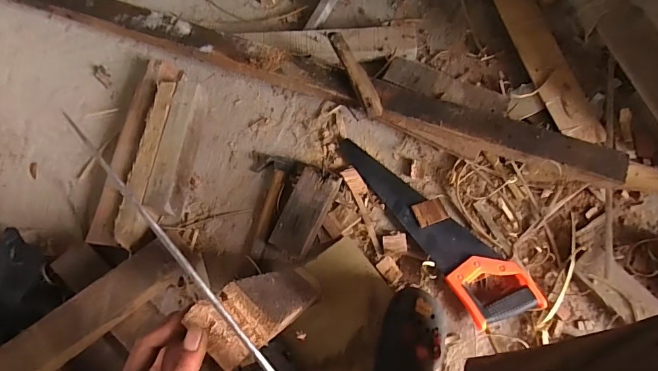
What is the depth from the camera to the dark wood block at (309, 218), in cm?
69.6
